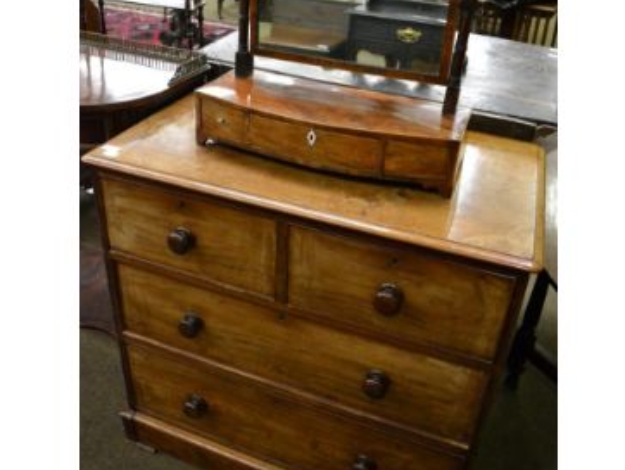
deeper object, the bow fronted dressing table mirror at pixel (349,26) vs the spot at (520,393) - The spot at (520,393).
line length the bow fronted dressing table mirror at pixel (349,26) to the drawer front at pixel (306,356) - 0.78 meters.
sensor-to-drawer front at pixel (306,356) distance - 1.76 meters.
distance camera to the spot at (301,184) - 1.59 meters.
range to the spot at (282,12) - 1.72 meters.
